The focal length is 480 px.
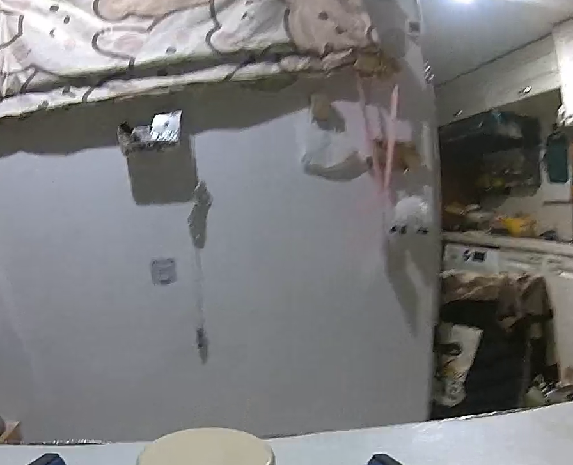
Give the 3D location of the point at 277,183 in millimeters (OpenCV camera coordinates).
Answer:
(-19, -110, 1068)

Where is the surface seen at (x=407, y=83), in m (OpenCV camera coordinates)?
(0.299, -0.375, 1.109)

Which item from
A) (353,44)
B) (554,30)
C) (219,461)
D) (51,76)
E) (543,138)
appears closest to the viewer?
(219,461)

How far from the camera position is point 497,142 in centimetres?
287.0

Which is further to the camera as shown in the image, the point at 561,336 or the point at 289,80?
the point at 561,336

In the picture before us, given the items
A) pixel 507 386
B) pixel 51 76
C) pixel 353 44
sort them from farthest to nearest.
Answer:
pixel 507 386 → pixel 353 44 → pixel 51 76

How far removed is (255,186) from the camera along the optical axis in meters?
1.061

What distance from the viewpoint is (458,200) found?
10.968 ft

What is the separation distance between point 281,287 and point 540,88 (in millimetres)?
1916

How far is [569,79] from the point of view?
6.044 ft

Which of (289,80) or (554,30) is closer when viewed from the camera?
(289,80)

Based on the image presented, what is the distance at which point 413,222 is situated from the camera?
1.081 metres

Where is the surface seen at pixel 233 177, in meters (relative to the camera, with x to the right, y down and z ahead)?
(-0.113, -0.124, 1.054)

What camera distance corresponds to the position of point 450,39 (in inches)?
91.85

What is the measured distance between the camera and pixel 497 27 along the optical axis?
2063 mm

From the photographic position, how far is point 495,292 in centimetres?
124.3

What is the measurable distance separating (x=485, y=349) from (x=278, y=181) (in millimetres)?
695

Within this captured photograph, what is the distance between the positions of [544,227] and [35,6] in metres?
2.803

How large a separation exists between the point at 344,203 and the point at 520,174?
2.336 meters

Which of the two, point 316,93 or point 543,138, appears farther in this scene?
point 543,138

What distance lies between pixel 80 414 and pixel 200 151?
67.5 cm

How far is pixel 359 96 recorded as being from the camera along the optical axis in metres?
1.081

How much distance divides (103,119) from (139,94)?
100 mm
